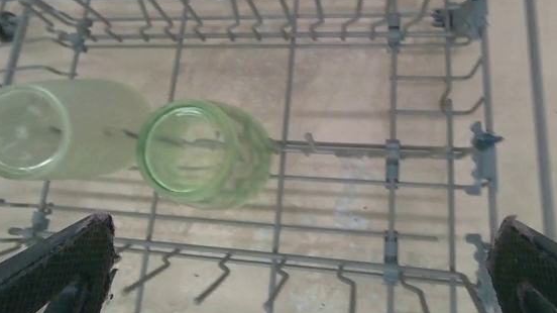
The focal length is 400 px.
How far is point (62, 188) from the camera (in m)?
0.391
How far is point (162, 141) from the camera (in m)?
0.247
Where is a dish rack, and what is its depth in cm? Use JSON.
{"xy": [368, 276], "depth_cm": 32.3}
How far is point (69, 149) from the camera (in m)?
0.235
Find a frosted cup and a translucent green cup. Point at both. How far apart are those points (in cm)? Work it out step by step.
Frosted cup: pixel (52, 129), depth ≈ 23.3 cm
Translucent green cup: pixel (205, 152), depth ≈ 37.4 cm
Gap in the image plane ≈ 6.5 cm
Depth gap = 37.4 - 23.3 = 14.1 cm
Distance = √(gap in the image plane² + depth gap²) = √(6.5² + 14.1²) = 15.5 cm
